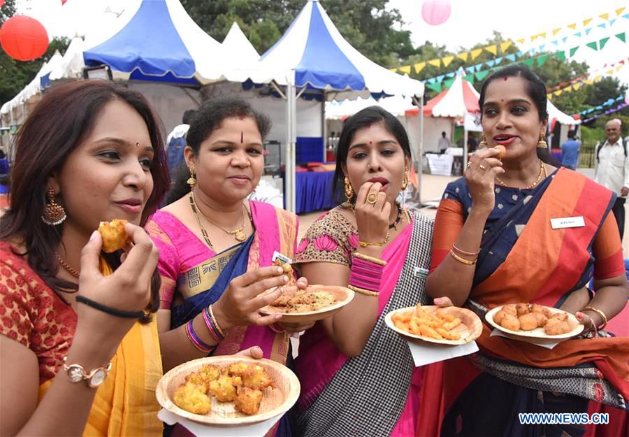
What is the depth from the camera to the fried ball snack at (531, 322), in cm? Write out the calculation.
Edges: (518, 320), (545, 316)
True size across the view ≈ 10.7 cm
Size in the image = √((545 - 518)² + (320 - 316)²) = 27 px
Focal length ≈ 460 px
Depth = focal length × true size / size in the image = 460 × 10.7 / 27 = 182.3 cm
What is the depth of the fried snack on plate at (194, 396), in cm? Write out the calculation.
Edges: (172, 399), (210, 399)
True size across the view ≈ 11.5 cm
Size in the image = 210 - 172 = 38 px
Depth = focal length × true size / size in the image = 460 × 11.5 / 38 = 139.2 cm
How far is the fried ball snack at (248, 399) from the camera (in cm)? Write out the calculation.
Edges: (251, 388), (244, 414)
True size across the view ≈ 8.5 cm
Size in the image = √((251 - 244)² + (414 - 388)²) = 27 px
Depth = focal length × true size / size in the image = 460 × 8.5 / 27 = 144.8 cm
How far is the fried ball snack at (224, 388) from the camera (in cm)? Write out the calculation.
Edges: (208, 384), (240, 384)
True size across the view ≈ 10.4 cm
Size in the image = 240 - 208 = 32 px
Depth = focal length × true size / size in the image = 460 × 10.4 / 32 = 149.5 cm
